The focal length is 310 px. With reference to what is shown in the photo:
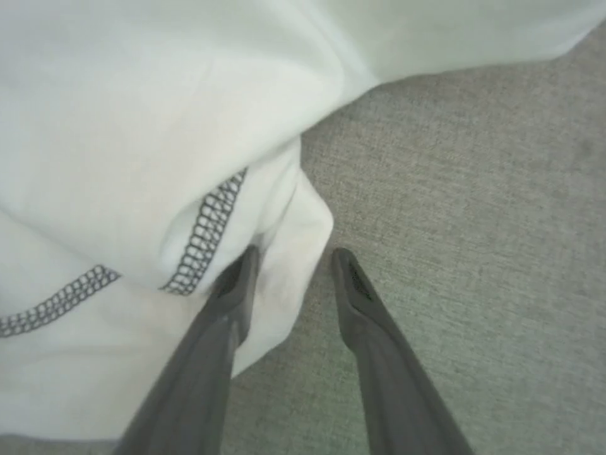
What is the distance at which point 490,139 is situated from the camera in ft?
0.373

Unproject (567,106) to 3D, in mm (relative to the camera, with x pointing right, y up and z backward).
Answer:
(98, 45, -118)

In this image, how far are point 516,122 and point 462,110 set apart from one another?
0.021m

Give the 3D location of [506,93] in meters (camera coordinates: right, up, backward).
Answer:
(0.074, 0.049, -0.117)

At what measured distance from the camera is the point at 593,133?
11.7cm

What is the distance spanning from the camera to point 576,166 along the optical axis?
4.54 inches

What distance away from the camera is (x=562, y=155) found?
116 millimetres

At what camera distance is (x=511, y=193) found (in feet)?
0.364

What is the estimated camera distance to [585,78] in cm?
11.9

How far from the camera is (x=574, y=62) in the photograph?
11.9cm

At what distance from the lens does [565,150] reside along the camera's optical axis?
0.116 meters

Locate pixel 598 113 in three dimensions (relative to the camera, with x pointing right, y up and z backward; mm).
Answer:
(110, 42, -118)

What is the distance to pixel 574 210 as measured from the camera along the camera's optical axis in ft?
0.367
